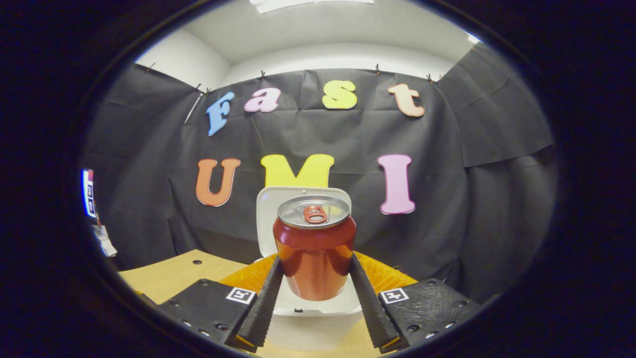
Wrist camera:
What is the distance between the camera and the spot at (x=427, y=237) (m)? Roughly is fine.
0.61 metres
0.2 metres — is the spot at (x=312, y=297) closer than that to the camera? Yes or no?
yes
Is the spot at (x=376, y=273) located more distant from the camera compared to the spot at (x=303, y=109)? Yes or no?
no
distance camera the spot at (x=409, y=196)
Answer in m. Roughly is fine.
0.62 metres
